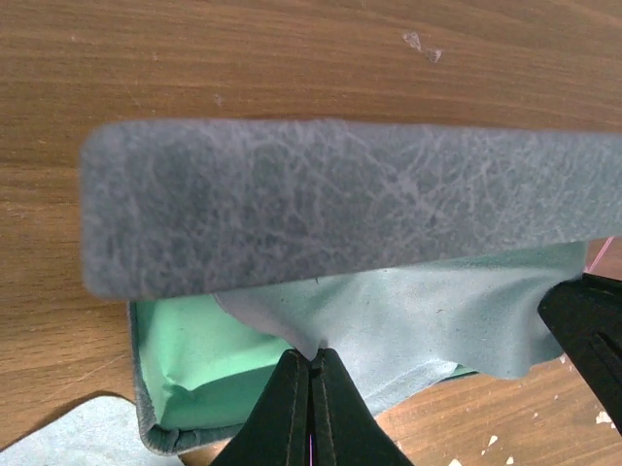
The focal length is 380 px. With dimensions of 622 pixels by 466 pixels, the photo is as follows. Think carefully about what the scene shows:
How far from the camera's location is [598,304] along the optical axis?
107mm

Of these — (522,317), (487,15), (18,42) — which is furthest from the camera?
(487,15)

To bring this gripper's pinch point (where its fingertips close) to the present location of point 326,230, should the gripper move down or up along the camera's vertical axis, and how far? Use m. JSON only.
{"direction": "up", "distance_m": 0.035}

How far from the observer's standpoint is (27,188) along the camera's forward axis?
0.101m

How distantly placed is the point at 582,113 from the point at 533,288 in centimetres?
10.8

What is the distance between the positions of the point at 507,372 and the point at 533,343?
0.014 metres

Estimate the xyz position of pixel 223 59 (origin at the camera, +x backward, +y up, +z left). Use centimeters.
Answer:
(-11.5, 5.4, 2.6)

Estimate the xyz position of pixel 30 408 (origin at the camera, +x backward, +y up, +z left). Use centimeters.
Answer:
(-10.6, -4.8, 7.8)

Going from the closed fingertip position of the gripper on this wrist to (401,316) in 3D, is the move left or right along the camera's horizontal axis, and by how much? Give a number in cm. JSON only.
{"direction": "right", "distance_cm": 2.8}

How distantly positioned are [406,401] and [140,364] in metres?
0.104

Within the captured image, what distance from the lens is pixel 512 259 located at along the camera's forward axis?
0.116 m

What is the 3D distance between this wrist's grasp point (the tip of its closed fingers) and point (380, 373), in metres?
0.037

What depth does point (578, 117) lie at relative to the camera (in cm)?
17.4

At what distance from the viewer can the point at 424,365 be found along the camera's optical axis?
13.0 centimetres

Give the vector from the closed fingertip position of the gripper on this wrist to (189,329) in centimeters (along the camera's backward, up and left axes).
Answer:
(-1.8, 0.7, 3.7)

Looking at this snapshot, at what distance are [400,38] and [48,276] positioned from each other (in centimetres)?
13.8

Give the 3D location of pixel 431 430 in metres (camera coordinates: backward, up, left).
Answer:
(-0.161, -0.082, -0.052)

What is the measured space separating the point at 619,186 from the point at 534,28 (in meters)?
0.136

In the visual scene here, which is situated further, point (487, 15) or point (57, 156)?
point (487, 15)

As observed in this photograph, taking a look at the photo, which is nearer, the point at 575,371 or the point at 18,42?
the point at 18,42

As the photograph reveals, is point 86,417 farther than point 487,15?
No

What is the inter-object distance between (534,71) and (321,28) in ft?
0.325

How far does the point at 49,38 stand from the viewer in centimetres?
9.9

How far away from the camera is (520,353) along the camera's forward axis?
0.131 m

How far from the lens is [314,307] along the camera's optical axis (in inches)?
3.77

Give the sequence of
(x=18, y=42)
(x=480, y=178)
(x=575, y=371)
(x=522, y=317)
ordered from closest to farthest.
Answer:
(x=480, y=178)
(x=18, y=42)
(x=522, y=317)
(x=575, y=371)

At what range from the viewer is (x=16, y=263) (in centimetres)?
10.1
